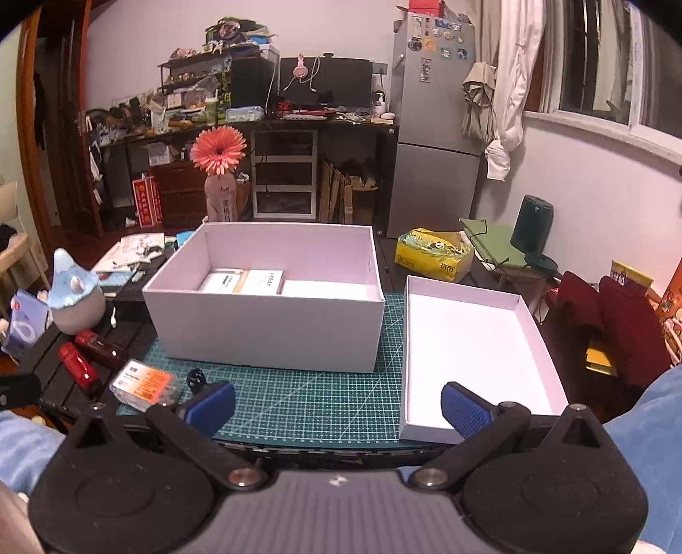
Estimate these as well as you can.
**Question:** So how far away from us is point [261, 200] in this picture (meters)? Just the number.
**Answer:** 2.131

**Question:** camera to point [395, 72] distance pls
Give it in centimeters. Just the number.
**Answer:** 154.6

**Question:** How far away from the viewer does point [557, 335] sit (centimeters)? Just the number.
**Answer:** 53.3

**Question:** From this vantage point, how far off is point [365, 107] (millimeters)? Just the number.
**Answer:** 1819

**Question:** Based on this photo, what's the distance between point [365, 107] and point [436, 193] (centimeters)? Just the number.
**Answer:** 79.0

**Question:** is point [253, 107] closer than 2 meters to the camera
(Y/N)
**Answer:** Y.

